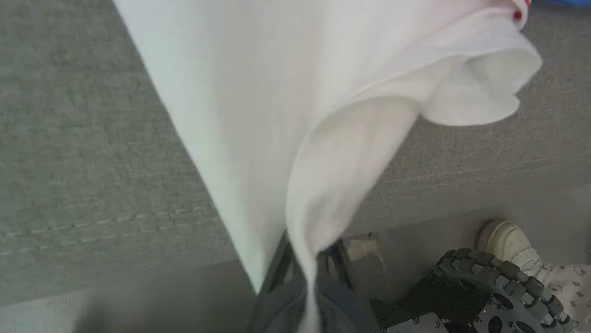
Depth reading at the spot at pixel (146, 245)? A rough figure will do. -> The camera is 15 centimetres from the spot at pixel (146, 245).
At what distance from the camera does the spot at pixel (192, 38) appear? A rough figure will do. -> That's 11 centimetres.
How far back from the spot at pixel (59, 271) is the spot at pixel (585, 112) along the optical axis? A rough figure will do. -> 8 centimetres behind.
